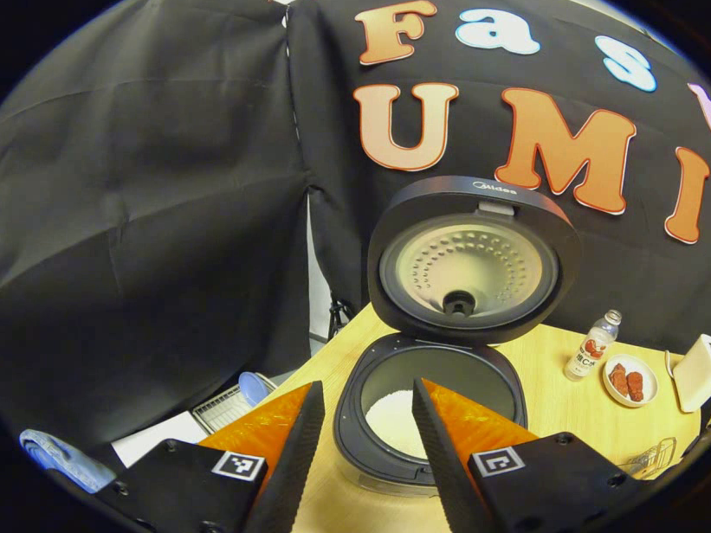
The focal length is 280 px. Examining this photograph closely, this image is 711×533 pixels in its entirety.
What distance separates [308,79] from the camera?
0.803 meters

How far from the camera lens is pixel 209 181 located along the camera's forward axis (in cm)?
62.8

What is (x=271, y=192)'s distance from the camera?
864 millimetres

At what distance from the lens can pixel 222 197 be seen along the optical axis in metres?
0.680

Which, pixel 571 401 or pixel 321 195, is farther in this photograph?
pixel 321 195

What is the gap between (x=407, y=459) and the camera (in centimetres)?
21.5

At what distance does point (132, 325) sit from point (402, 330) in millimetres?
635

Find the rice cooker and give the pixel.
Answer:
[358, 436]

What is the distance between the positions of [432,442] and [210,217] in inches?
29.22

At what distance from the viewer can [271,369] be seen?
1.282 m

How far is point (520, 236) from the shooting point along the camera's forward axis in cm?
23.1

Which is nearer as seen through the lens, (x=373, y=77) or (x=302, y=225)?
(x=373, y=77)

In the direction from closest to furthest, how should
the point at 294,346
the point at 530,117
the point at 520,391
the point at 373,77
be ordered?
the point at 520,391 → the point at 530,117 → the point at 373,77 → the point at 294,346

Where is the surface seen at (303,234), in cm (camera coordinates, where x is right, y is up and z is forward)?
(-21.4, 14.8, 112.0)

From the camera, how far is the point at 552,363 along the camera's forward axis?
510mm

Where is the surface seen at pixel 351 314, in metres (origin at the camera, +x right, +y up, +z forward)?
(-0.021, -0.268, 1.338)

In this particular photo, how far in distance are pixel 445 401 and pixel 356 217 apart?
1004 millimetres

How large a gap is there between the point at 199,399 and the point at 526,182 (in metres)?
1.381
